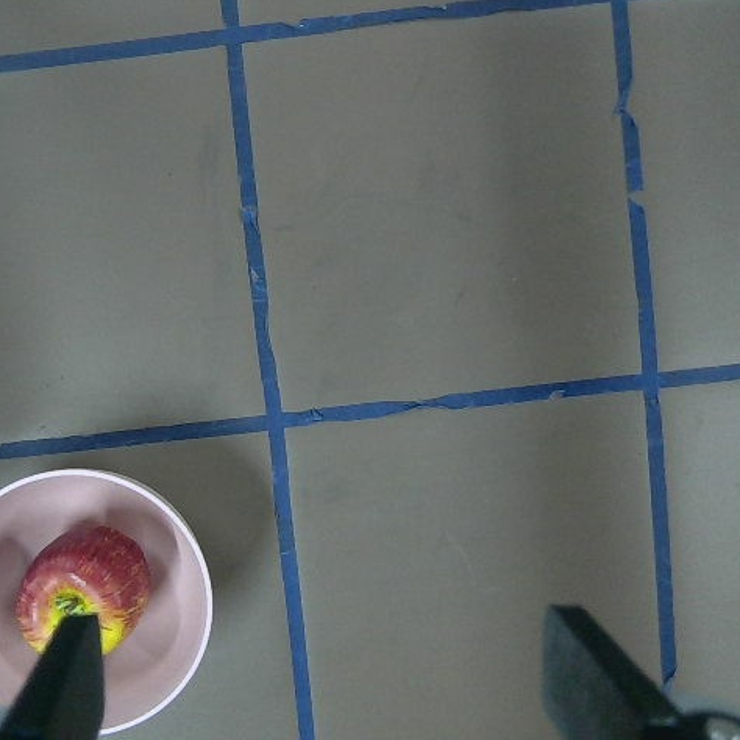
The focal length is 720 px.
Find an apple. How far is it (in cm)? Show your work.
Location: (86, 590)
Edges: (21, 587), (150, 590)
Apparent span = sqrt((150 - 21)^2 + (590 - 587)^2) = 129 px
Actual span ≈ 7.4 cm
Distance = focal length * actual span / apparent span = 720 * 7.4 / 129 = 41.3 cm
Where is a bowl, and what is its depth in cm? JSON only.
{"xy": [169, 539], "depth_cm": 45.3}
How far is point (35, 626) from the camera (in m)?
0.408
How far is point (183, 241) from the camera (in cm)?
44.7
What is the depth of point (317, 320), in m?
0.450
